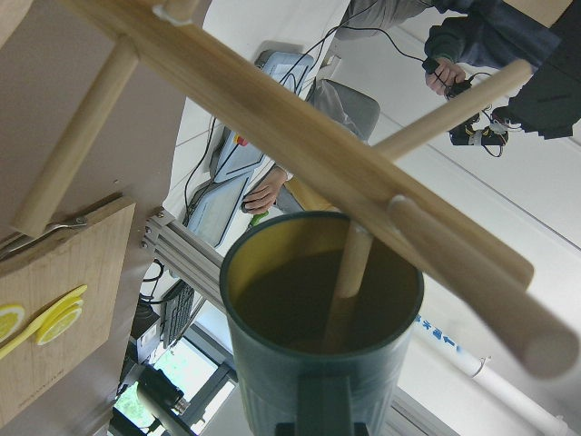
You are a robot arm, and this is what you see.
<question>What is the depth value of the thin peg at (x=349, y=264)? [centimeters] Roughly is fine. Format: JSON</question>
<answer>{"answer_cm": 16}</answer>
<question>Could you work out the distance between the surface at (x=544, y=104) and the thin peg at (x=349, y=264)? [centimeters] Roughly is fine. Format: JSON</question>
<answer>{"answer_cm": 85}</answer>
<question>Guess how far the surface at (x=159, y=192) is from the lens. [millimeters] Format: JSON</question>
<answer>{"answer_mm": 544}</answer>
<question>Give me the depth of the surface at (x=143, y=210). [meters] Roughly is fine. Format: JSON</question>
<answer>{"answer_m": 0.54}</answer>
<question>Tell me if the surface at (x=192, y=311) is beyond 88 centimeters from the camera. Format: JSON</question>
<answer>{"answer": true}</answer>
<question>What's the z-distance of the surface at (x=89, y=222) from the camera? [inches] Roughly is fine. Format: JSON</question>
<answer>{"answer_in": 17}</answer>
